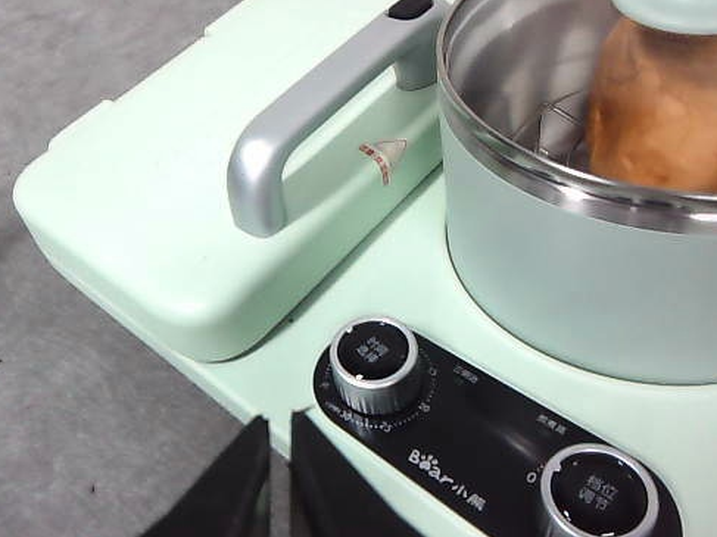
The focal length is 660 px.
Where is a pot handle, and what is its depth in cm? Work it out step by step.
Position in the image: (398, 37)
Opposite edges: (231, 208), (444, 3)
Span in the image = sqrt((444 - 231)^2 + (208 - 3)^2) = 296 px
Physical span: about 13.2 cm
Distance from the camera = focal length * physical span / span in the image = 660 * 13.2 / 296 = 29.4 cm
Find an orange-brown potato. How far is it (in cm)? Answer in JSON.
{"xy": [663, 102], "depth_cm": 21.2}
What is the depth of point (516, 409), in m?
0.241
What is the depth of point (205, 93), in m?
0.358
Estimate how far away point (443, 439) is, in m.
0.240
